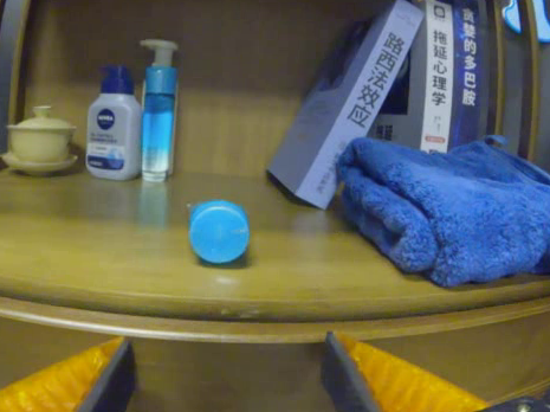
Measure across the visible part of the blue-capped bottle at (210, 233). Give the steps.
True size ≈ 3.1 cm
Edge pixels: (188, 233), (250, 233)
Size in the image = 250 − 188 = 62 px
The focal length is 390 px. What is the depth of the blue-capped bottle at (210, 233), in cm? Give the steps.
Depth = focal length × true size / size in the image = 390 × 3.1 / 62 = 19.5 cm
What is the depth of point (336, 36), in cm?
48.2
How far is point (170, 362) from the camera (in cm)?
14.5
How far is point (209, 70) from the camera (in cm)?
48.2
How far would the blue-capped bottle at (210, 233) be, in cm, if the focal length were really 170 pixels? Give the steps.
Depth = focal length × true size / size in the image = 170 × 3.1 / 62 = 8.5 cm
